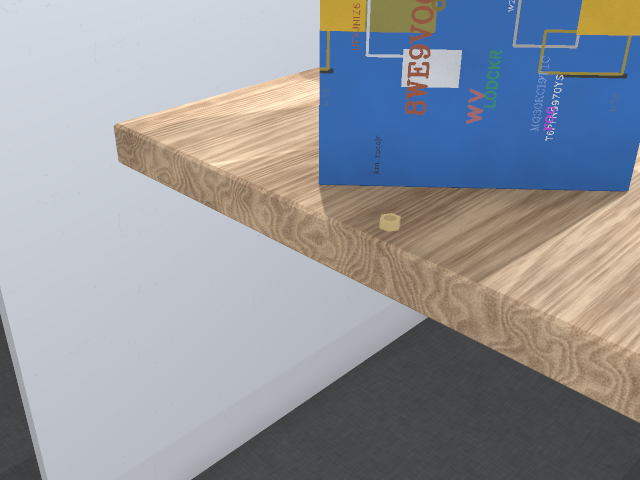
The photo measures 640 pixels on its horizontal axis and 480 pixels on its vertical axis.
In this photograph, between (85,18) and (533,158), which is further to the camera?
(85,18)

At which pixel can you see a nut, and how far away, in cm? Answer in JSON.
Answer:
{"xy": [390, 222], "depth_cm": 35.4}

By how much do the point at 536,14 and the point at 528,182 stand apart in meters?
0.090

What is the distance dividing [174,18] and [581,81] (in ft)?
1.790

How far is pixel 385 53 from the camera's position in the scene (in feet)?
1.202

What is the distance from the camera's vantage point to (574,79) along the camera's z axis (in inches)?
14.54

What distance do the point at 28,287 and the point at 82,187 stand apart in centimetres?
12.2

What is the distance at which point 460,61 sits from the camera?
367 millimetres

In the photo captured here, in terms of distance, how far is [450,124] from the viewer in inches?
15.09

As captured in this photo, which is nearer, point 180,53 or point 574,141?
point 574,141

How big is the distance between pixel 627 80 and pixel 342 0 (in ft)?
0.494

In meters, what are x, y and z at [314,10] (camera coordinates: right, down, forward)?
(-0.007, -0.301, 0.949)

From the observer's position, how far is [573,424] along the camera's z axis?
1210 mm

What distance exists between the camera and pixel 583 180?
0.396 metres

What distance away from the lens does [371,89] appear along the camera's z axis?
1.233 feet

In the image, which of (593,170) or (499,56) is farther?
(593,170)

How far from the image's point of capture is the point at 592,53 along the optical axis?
36.3 cm

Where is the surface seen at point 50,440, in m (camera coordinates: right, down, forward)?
(-0.326, 0.243, 0.877)
